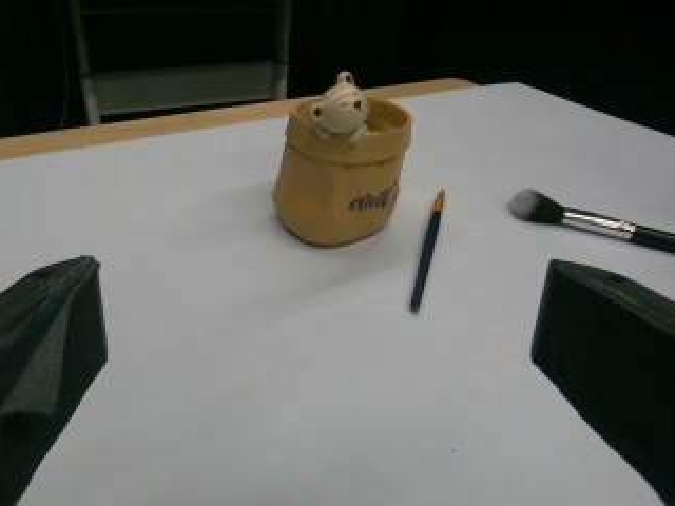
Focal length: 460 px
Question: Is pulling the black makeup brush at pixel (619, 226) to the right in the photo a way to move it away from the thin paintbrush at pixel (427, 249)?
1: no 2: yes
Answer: 2

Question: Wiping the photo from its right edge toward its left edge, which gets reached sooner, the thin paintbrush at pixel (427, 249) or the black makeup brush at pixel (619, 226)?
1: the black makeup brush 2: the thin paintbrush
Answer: 1

